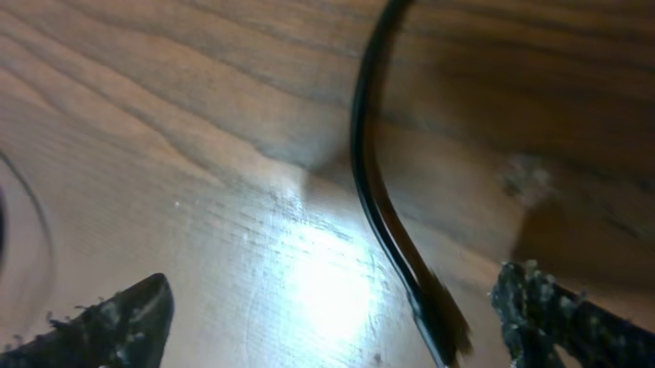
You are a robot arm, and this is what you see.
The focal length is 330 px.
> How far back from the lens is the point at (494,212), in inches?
4.2
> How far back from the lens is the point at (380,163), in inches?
4.6
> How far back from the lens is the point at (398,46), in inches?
4.2
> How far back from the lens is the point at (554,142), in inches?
3.8
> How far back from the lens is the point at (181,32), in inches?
5.3
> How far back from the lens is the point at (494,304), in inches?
4.0
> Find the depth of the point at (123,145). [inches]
6.3
